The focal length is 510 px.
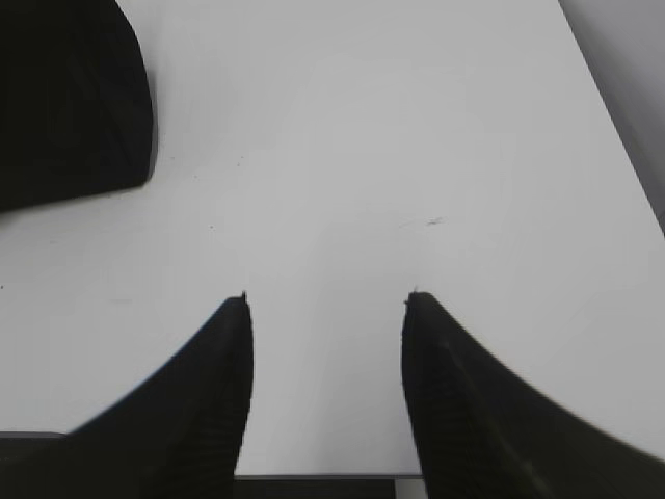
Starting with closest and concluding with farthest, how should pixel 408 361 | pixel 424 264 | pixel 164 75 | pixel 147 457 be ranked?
pixel 147 457, pixel 408 361, pixel 424 264, pixel 164 75

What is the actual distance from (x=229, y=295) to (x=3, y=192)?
0.195 metres

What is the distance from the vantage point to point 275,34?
53.3 centimetres

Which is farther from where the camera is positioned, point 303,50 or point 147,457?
point 303,50

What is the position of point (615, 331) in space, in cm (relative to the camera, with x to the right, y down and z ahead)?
(19.4, 6.9, 35.5)

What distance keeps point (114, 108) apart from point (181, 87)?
0.120m

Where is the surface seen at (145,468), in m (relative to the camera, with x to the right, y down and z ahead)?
(-0.022, 0.027, 0.059)

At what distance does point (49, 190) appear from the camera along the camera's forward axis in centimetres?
40.7

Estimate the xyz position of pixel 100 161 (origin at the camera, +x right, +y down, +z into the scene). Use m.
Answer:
(-0.184, -0.054, 0.403)

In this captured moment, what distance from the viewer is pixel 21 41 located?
1.064 ft

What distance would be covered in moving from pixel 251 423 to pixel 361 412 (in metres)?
0.070

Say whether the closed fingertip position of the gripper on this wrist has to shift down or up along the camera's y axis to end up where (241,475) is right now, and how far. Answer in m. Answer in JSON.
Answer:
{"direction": "down", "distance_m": 0.123}

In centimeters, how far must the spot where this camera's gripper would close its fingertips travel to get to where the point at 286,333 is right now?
24.4

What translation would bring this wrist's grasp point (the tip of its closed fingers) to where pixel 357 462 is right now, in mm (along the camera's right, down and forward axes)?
(15, 116, 192)

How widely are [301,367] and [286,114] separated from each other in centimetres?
23.8

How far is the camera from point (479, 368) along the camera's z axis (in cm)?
8.7

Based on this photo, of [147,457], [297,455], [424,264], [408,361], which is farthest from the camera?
[424,264]

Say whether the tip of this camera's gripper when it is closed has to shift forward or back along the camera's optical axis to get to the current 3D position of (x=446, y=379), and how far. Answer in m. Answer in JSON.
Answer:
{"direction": "back", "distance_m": 0.033}

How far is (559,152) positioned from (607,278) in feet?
0.408

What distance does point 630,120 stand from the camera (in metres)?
0.521

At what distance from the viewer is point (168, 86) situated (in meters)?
0.493

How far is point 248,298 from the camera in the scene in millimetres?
373

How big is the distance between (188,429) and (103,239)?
370 millimetres

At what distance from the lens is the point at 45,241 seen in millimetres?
400

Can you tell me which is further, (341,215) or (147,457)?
(341,215)

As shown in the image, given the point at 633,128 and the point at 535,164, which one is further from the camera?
the point at 633,128

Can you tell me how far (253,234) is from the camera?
0.403 metres
